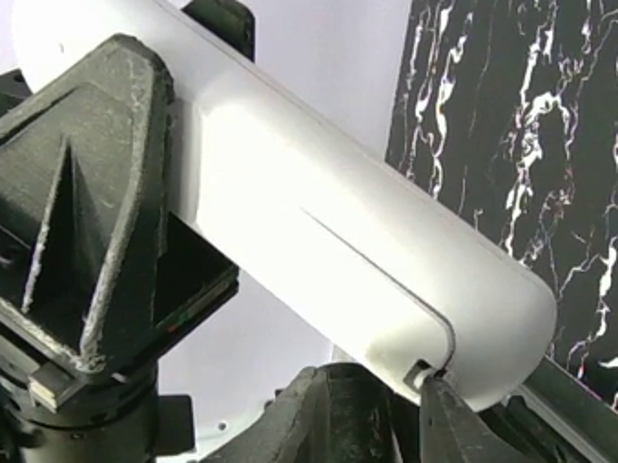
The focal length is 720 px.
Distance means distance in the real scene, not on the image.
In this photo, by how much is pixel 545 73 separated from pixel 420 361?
0.377 m

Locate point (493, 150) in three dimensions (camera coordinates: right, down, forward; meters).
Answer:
(0.135, -0.059, 0.522)

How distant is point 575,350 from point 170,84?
0.346 m

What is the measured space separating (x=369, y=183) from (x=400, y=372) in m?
0.039

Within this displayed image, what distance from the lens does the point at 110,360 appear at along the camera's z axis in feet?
0.585

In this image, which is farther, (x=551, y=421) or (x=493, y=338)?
(x=551, y=421)

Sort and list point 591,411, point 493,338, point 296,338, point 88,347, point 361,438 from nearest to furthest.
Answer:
point 493,338 < point 88,347 < point 591,411 < point 361,438 < point 296,338

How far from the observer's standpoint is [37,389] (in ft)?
0.609

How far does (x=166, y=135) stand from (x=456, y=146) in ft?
1.469

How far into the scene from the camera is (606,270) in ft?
1.301

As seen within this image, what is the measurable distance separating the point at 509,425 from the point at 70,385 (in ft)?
1.120

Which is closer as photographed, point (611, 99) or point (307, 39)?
point (611, 99)

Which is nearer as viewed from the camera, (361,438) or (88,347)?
(88,347)

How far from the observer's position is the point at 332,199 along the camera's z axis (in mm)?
144

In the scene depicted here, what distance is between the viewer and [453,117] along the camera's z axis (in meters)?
0.584

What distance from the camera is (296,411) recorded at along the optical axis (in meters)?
0.120

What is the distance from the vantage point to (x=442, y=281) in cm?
13.4

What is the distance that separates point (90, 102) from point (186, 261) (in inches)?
2.28

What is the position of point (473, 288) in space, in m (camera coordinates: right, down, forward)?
(0.031, 0.011, 0.133)

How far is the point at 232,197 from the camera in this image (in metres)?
0.156

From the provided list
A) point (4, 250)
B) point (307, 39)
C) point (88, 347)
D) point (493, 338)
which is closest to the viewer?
point (493, 338)

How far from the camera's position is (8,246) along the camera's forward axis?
19.3 cm

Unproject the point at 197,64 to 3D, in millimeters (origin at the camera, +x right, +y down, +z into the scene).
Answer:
(-22, -34, 153)
